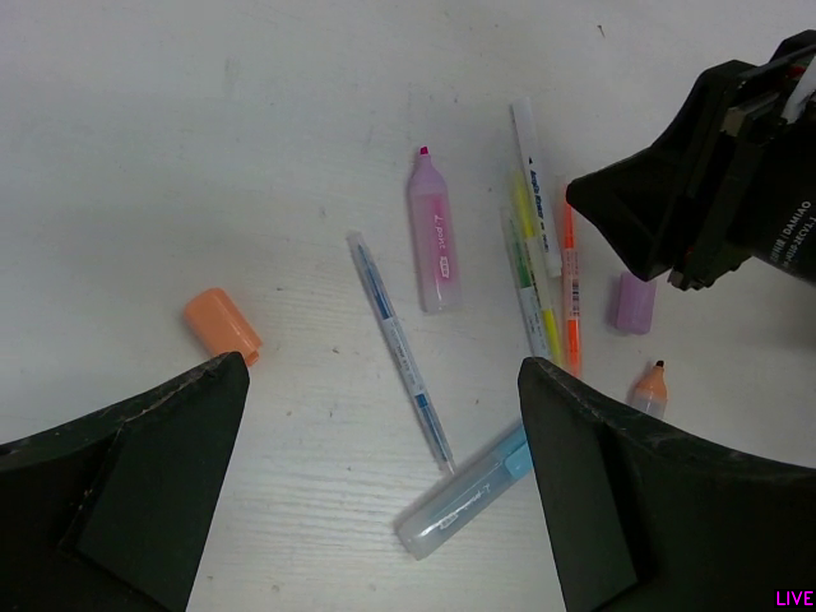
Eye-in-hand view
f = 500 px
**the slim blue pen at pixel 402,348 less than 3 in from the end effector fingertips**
no

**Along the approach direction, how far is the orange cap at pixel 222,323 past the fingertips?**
3.0 in

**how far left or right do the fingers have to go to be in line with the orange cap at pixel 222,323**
left: 3.4 in

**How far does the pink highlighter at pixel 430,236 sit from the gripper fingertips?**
6.5 in

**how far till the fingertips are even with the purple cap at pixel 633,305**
5.4 in

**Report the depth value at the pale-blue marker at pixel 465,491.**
11.7 in

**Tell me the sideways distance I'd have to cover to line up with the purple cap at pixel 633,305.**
right: 6.4 in

